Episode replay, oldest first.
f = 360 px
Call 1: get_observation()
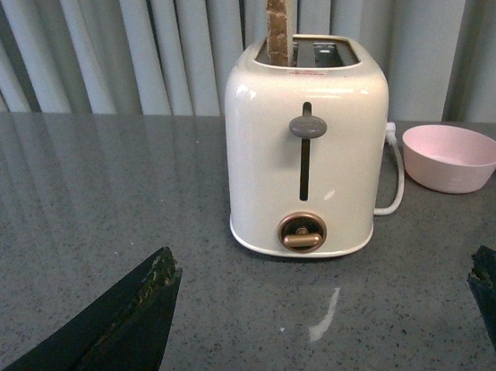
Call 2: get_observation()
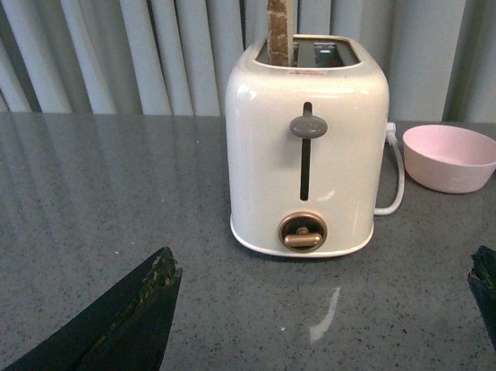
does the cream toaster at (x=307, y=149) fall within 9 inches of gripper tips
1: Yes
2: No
1
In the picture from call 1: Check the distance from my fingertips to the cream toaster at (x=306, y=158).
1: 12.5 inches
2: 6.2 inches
2
